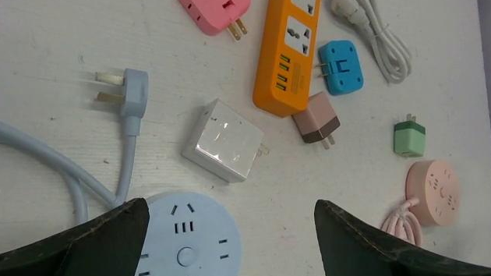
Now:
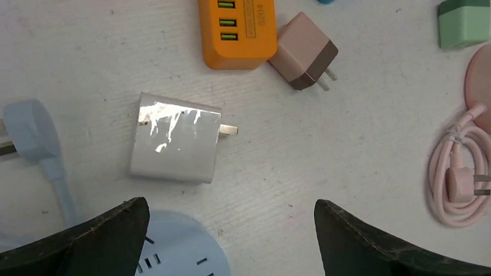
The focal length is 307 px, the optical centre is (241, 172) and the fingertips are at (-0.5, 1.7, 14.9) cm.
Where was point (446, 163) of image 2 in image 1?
[393, 231]
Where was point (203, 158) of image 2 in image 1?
[244, 161]
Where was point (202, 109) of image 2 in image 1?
[253, 125]
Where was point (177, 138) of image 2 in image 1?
[232, 139]
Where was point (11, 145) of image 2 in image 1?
[121, 96]
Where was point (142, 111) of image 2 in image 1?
[214, 111]
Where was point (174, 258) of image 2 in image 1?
[204, 230]
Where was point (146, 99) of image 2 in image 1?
[220, 104]
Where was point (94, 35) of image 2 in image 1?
[188, 52]
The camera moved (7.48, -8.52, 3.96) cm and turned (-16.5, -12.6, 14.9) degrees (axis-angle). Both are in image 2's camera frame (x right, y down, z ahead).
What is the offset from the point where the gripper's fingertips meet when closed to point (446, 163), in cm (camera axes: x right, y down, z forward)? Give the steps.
Match in image 1: (393, 231)
Lens distortion: small
Corrected for the turn = (393, 231) rotated by (16.5, 12.6, -14.9) degrees = (490, 87)
Shift in y = 87 - 163 = -76 px
Pixels from centre = 87 - 172 = -85 px
Depth = (focal length * move down - pixels from centre * move ahead) / shift = (307 * (-8.52) - (-85) * 3.96) / (-76) = (-2615.64 - (-336.6)) / (-76) = -2279.04 / (-76) = 30.0 cm
Right of the camera ≈ 20.4 cm
Down from the camera ≈ -0.9 cm
From the fingertips = (right, down, depth) - fingertips = (20.4, -0.9, 30.0) - (-0.5, 1.7, 14.9) = (20.9, -2.6, 15.1) cm
Between the fingers? no
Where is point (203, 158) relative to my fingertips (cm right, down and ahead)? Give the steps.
Match in image 1: (244, 161)
Lens distortion: small
Corrected for the turn = (244, 161) rotated by (16.5, 12.6, -14.9) degrees = (299, 58)
Shift in y = 58 - 158 = -100 px
Pixels from centre = 58 - 172 = -114 px
Depth = (focal length * move down - pixels from centre * move ahead) / shift = (307 * (-8.52) - (-114) * 3.96) / (-100) = (-2615.64 - (-451.44)) / (-100) = -2164.2 / (-100) = 21.6 cm
Right of the camera = (x - centre x) * depth / focal length = (203 - 241) * 21.6 / 307 = -2.7 cm
Down from the camera = (y - centre y) * depth / focal length = (158 - 172) * 21.6 / 307 = -1.0 cm
From the fingertips = (right, down, depth) - fingertips = (-2.7, -1.0, 21.6) - (-0.5, 1.7, 14.9) = (-2.2, -2.7, 6.7) cm
Between the fingers? no
